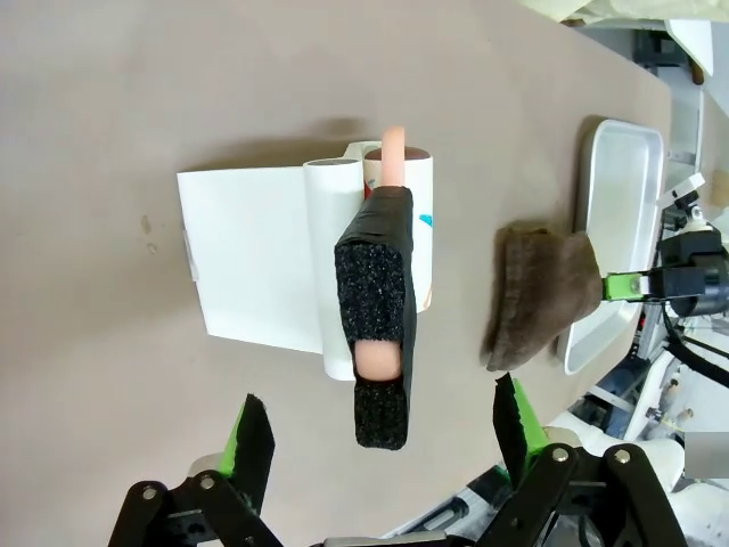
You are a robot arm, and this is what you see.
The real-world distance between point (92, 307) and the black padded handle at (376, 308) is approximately 0.185 metres.
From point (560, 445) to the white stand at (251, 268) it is 0.173 metres.
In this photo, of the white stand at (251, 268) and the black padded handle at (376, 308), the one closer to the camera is the black padded handle.
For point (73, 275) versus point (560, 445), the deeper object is point (73, 275).
